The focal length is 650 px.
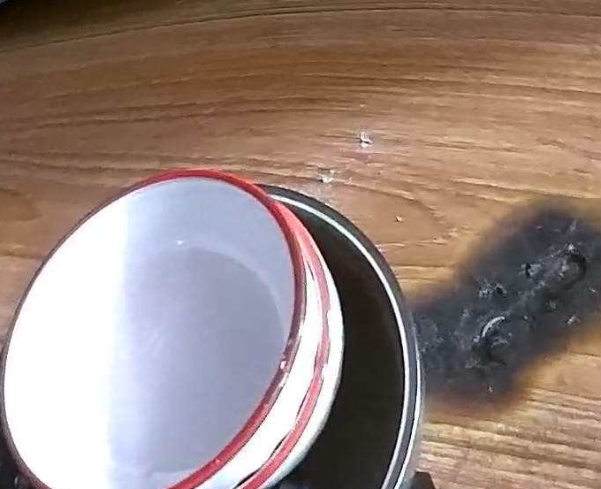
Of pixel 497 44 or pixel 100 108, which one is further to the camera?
pixel 100 108

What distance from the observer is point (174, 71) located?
1.055ft

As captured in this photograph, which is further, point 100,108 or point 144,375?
point 100,108

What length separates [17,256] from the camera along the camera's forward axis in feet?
0.93

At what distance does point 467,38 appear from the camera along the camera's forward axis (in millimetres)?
268

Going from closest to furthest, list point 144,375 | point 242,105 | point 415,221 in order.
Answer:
1. point 144,375
2. point 415,221
3. point 242,105

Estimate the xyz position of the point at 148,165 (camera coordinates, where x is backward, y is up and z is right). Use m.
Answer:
(-0.286, 0.036, -0.068)

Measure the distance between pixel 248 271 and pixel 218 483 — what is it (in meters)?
0.05

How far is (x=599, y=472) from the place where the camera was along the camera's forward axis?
15.5 cm

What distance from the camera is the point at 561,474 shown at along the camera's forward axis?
15.8 cm

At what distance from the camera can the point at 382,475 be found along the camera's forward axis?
11.9cm

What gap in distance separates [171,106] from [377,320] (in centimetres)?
20.5

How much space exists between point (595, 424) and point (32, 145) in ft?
0.99

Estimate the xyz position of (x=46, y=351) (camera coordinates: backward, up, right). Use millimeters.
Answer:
(-152, -25, -63)

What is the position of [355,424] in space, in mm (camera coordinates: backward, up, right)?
(-126, -36, 11)

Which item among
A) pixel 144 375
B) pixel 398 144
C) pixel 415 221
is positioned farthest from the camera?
pixel 398 144

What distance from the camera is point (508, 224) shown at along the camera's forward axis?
0.21m

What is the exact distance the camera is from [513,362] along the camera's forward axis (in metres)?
0.18

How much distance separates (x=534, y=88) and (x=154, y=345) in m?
0.17

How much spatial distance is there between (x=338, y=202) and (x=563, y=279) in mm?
86

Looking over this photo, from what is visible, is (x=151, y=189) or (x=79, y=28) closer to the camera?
(x=151, y=189)

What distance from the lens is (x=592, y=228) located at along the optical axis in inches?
7.78

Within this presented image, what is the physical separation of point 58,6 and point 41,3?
0.03m
